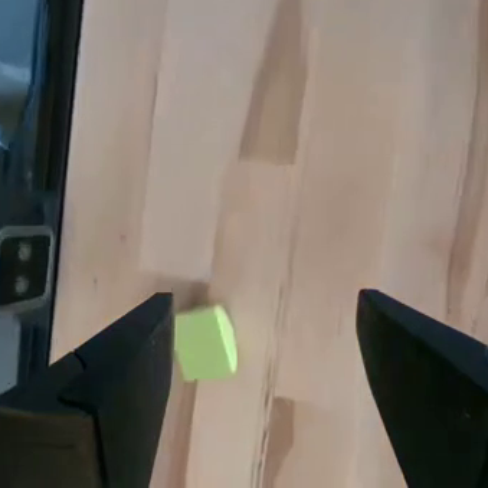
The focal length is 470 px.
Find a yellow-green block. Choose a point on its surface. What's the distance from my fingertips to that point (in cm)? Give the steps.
Where the fingertips would meet: at (272, 309), depth ≈ 10.9 cm
Yellow-green block: at (206, 343), depth ≈ 25.0 cm
Ahead = object depth − fingertip depth = 25.0 − 10.9 = 14.1 cm
Right of the fingertips ≈ -2.1 cm
Down from the fingertips ≈ 4.2 cm
Total distance = √(ahead² + right² + down²) = √(14.1² + (-2.1)² + 4.2²) = 14.9 cm
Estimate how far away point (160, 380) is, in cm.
9.1
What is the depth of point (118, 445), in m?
0.068
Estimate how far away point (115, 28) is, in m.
0.264
